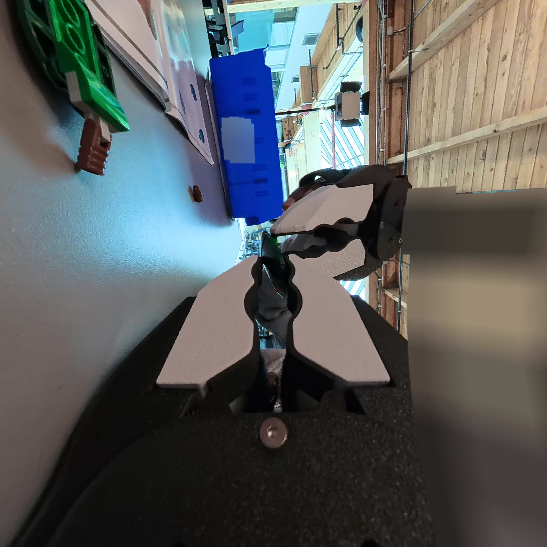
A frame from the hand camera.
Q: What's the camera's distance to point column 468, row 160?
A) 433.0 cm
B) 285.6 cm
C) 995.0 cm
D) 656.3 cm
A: B) 285.6 cm
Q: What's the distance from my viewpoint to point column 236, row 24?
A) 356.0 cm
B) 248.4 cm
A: A) 356.0 cm
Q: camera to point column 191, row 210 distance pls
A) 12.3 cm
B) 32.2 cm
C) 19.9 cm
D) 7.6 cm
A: C) 19.9 cm
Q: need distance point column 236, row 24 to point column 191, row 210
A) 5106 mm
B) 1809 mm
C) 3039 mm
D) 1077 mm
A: A) 5106 mm
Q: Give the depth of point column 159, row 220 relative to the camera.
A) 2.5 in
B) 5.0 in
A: B) 5.0 in
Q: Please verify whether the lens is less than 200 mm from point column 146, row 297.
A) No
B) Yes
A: B) Yes
